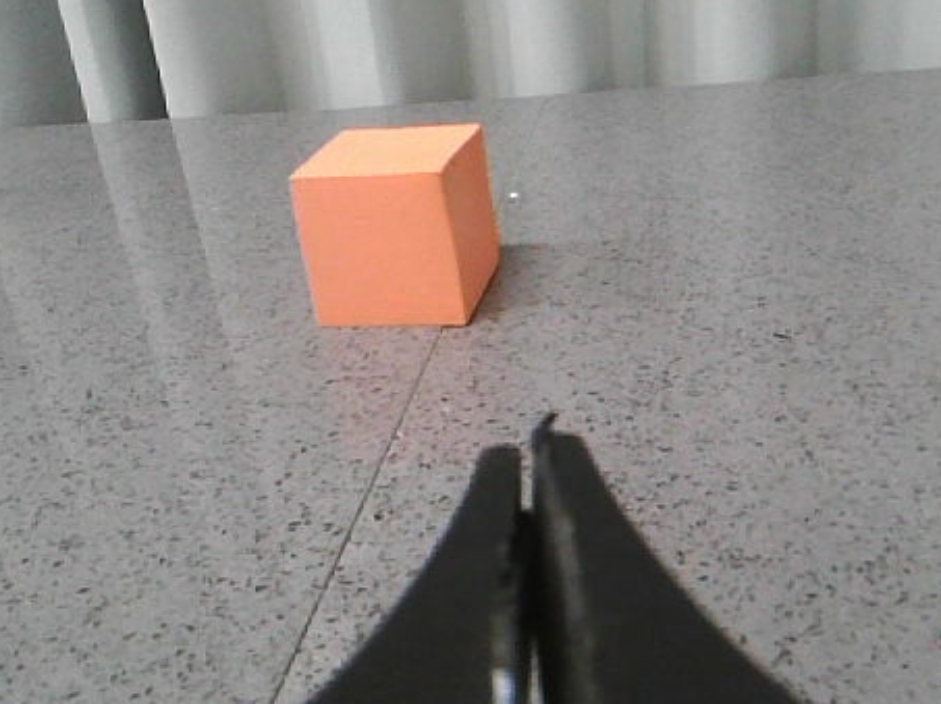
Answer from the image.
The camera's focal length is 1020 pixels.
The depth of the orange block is 38 centimetres.
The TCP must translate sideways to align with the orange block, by 5 centimetres left.
